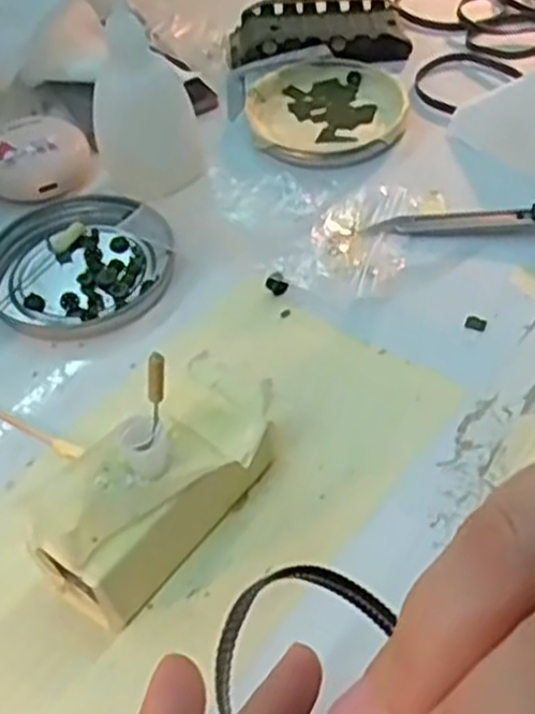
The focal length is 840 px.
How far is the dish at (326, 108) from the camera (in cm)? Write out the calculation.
Edge pixels: (244, 113), (408, 108)
Actual size ≈ 8.3 cm
Size in pixels = √((408 - 244)² + (113 - 108)²) = 164 px
Distance = focal length · actual size / size in pixels = 840 · 8.3 / 164 = 42.5 cm
